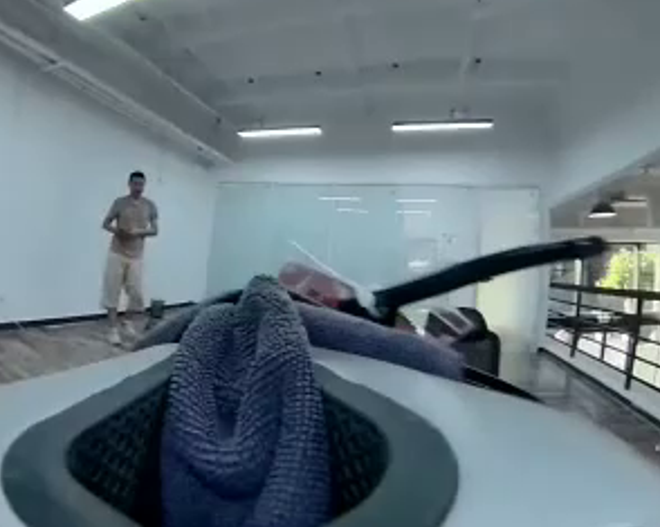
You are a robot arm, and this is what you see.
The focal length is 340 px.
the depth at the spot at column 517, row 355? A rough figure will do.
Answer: 4.6 m.
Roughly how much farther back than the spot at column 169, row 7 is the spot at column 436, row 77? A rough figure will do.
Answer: 1.4 m.
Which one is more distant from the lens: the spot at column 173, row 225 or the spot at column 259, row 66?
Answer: The spot at column 173, row 225.
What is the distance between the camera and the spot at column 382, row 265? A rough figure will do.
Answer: 5.3 m.
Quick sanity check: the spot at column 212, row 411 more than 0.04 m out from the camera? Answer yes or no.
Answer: Yes.
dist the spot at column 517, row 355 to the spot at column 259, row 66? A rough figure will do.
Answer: 5.3 m.
